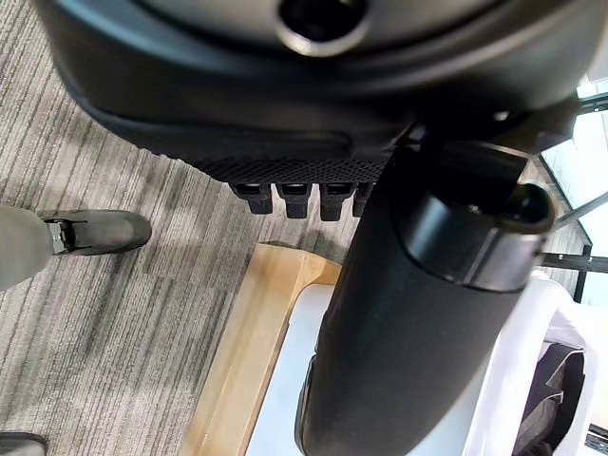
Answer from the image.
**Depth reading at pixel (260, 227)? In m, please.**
0.582

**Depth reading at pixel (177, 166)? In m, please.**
0.510

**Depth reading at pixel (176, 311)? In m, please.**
0.525

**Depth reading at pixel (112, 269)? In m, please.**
0.479

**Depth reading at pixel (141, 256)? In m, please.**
0.496

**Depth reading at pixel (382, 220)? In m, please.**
0.069

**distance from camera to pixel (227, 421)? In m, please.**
0.519

